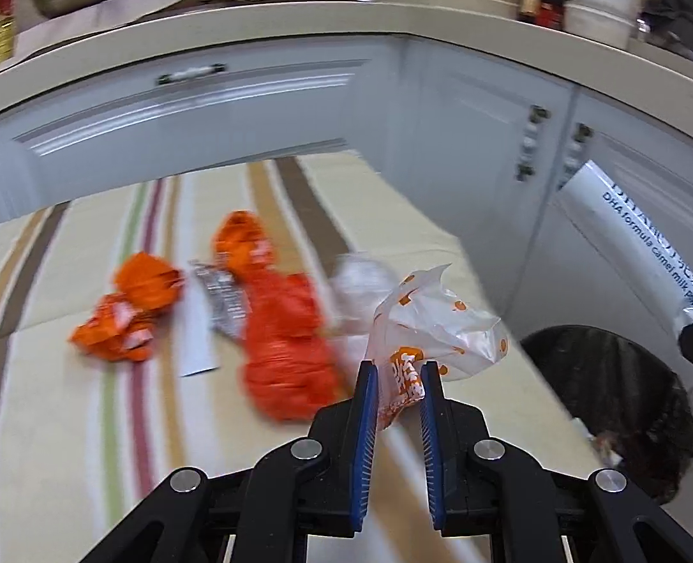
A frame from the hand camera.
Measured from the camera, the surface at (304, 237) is 0.315 m away.
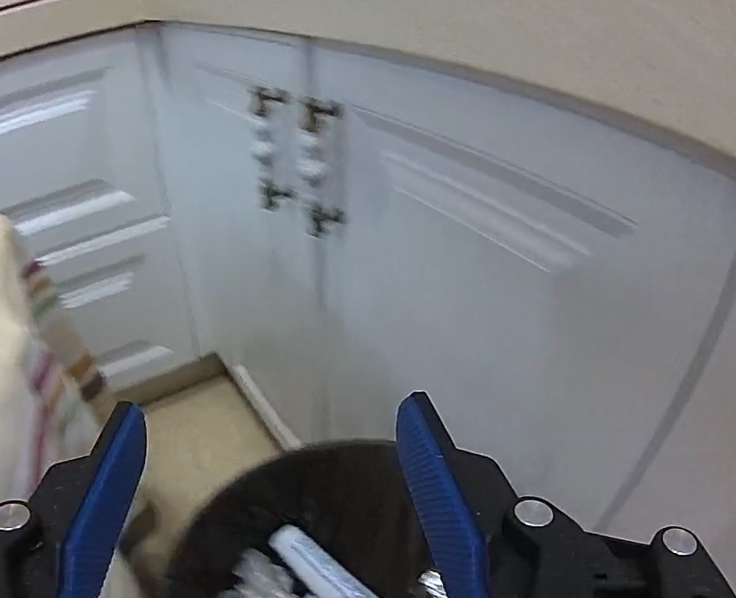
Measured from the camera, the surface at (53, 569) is 0.062 m away.
